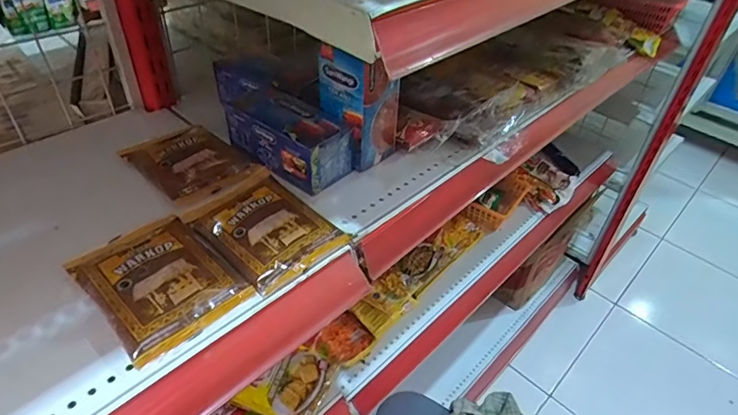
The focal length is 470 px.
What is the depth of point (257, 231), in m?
0.415
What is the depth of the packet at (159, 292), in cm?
37.1
